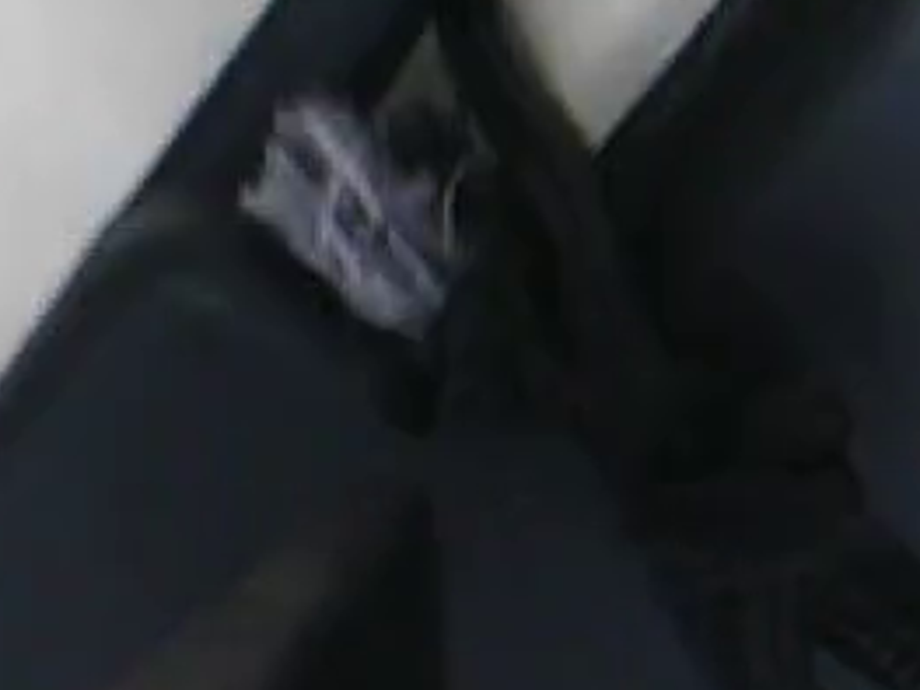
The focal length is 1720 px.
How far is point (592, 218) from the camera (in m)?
0.160
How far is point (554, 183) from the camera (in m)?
0.162
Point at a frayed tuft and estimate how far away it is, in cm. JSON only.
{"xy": [337, 201], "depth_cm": 15.9}
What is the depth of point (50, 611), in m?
0.161
